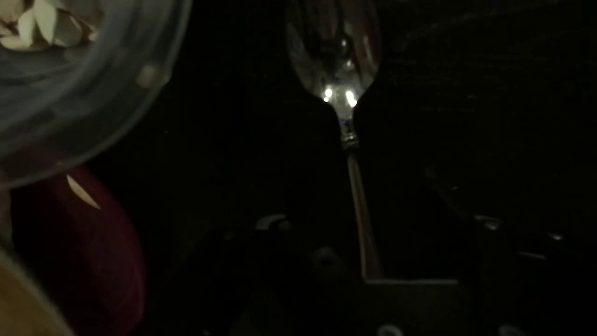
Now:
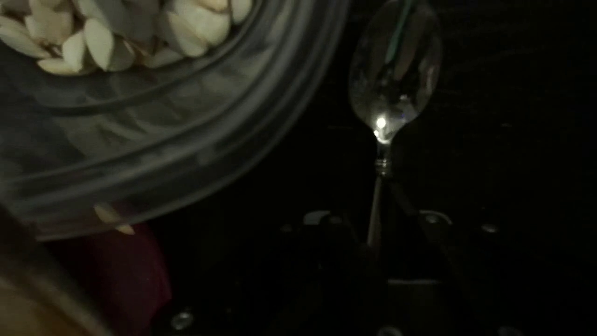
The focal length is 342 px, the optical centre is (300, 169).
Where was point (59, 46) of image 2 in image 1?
[17, 24]
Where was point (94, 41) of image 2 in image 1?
[42, 17]
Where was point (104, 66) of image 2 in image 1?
[50, 40]
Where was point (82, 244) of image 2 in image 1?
[62, 217]
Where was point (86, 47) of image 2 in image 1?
[35, 24]
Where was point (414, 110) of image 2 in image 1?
[367, 81]
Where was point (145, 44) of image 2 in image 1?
[90, 18]
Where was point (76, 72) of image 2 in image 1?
[28, 46]
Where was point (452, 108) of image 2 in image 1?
[412, 79]
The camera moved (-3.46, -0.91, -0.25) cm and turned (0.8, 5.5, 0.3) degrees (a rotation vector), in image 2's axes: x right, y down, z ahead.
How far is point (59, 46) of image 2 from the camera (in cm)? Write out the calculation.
In image 1: (17, 24)
Lens distortion: small
Without the rotation = (17, 24) rotated by (-0.8, -5.5, -0.3) degrees = (-42, 18)
Parallax in x = -42 - 59 = -101 px
Pixels from centre = -42 - 300 = -342 px
Depth = (focal length * move right - pixels from centre * move ahead) / parallax = (342 * (-3.46) - (-342) * (-0.25)) / (-101) = (-1183.32 - 85.5) / (-101) = -1268.82 / (-101) = 12.6 cm
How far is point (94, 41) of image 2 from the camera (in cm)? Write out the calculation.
In image 1: (42, 17)
Lens distortion: small
Without the rotation = (42, 17) rotated by (-0.8, -5.5, -0.3) degrees = (-13, 12)
Parallax in x = -13 - 94 = -107 px
Pixels from centre = -13 - 300 = -313 px
Depth = (focal length * move right - pixels from centre * move ahead) / parallax = (342 * (-3.46) - (-313) * (-0.25)) / (-107) = (-1183.32 - 78.25) / (-107) = -1261.57 / (-107) = 11.8 cm
